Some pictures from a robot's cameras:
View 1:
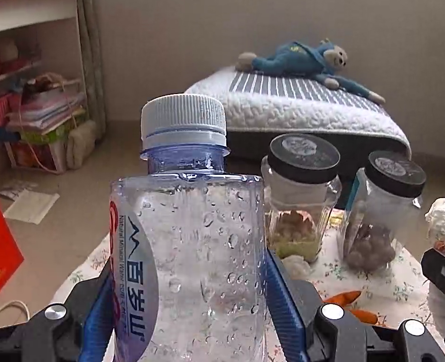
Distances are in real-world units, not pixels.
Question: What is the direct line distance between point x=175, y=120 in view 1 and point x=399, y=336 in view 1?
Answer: Looks like 10.1 cm.

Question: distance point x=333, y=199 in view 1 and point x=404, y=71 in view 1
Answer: Straight line: 106.2 cm.

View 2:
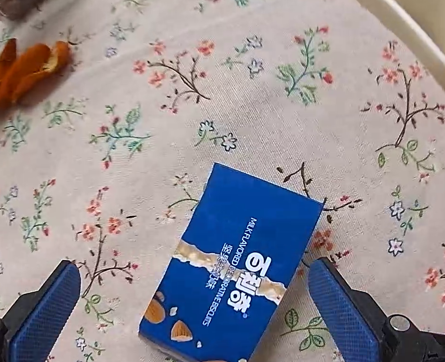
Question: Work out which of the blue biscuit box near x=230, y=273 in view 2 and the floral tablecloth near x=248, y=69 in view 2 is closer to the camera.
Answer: The nearer one is the blue biscuit box.

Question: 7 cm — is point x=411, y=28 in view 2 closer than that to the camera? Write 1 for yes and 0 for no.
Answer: 0

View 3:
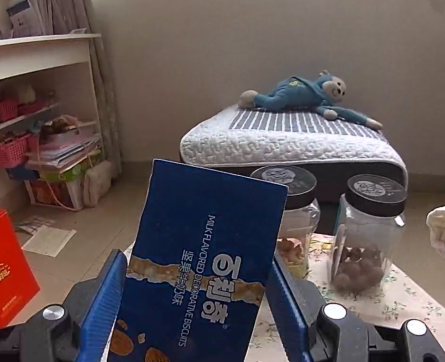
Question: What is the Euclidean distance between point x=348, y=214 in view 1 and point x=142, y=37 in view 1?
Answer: I'd say 110.3 cm.

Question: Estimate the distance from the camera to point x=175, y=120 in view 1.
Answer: Depth: 9.9 cm.

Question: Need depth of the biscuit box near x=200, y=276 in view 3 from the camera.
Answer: About 10.4 cm from the camera.

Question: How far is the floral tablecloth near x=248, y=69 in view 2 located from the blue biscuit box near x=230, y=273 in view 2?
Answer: Roughly 11.0 cm.

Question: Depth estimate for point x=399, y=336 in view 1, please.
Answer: About 6.6 cm from the camera.

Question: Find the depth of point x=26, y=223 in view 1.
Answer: 82.1 cm, roughly.

